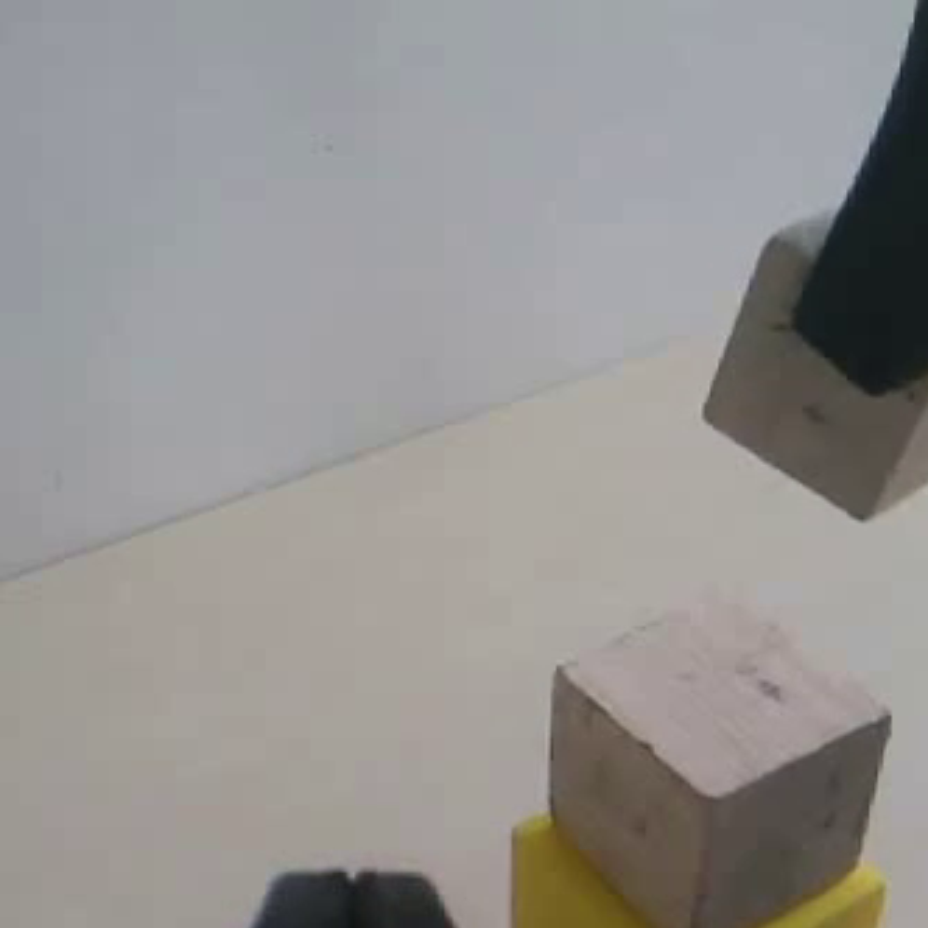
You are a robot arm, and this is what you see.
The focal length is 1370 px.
With the gripper opened to 4.3 cm, will the wooden cube at column 711, row 761 fit between the fingers? Return a boolean. False
I'd like the distance from the camera to the wooden cube at column 711, row 761. 27.6 cm.
